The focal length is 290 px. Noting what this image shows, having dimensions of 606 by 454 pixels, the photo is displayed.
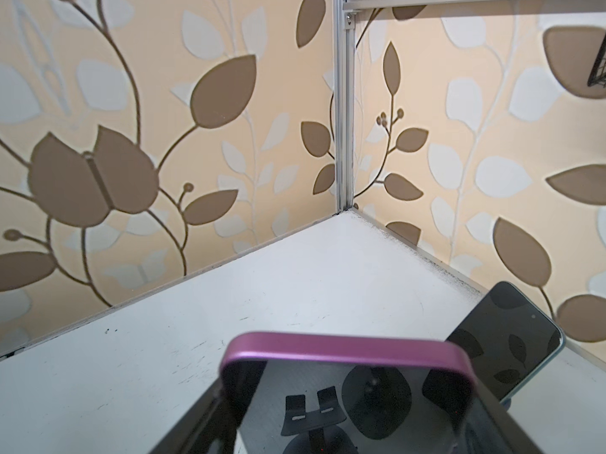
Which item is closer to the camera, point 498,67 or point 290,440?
point 290,440

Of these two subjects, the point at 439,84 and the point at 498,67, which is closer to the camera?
the point at 498,67

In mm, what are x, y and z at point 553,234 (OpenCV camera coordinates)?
(363, 11, 362)

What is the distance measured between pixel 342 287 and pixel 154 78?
43.5 cm

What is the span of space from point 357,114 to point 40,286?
63.9 cm

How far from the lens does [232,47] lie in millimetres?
509

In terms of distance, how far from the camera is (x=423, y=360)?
0.230 ft

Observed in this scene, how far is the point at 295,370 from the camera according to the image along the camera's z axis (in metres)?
0.078

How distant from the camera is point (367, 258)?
562mm

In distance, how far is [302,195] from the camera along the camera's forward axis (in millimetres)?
716

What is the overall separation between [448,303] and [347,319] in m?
0.171

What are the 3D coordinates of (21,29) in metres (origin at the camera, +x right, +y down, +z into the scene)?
(-0.329, -0.221, 0.397)

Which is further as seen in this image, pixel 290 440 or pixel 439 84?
pixel 439 84

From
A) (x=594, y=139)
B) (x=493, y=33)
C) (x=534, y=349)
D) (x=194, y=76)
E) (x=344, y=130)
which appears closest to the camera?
(x=534, y=349)

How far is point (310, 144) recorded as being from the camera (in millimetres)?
669

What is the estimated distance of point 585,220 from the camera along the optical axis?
1.062 ft

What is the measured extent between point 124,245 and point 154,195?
9.9cm

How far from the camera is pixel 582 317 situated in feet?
1.180

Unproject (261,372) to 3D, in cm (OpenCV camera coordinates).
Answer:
(-1.0, 3.7, 8.1)

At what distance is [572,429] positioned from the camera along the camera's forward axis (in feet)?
0.932

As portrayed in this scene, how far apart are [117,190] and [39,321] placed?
9.42 inches

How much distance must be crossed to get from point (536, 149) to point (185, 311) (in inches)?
22.72

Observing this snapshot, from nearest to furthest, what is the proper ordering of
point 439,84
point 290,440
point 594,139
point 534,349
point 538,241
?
point 290,440 < point 534,349 < point 594,139 < point 538,241 < point 439,84
